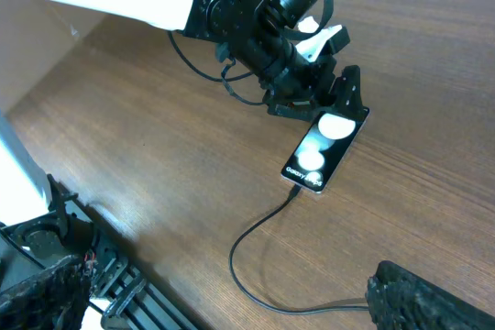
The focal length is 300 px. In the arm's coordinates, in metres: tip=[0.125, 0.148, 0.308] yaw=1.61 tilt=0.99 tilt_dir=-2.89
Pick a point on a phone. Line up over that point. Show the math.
Phone: pixel (315, 159)
Spot straight below the gripper: (312, 319)
Error right in the picture: about 0.032 m
Error up in the picture: about 0.220 m
Picture right, in the arm's axes = (cos(yaw), sin(yaw)) = (cos(1.61), sin(1.61)) = (-0.039, 0.999)
Picture up, in the arm's axes = (-sin(yaw), cos(yaw)) = (-0.999, -0.039)
Move = error right * picture right + error up * picture up = 0.032 * (-0.039, 0.999) + 0.220 * (-0.999, -0.039) = (-0.221, 0.023) m
Target = tip + move = (0.125, 0.148) + (-0.221, 0.023) = (-0.096, 0.171) m
Distance to move = sqrt((-0.221)^2 + 0.023^2) = 0.222 m
Lined up before moving (within 0.02 m)? 0.222 >= 0.02, so no
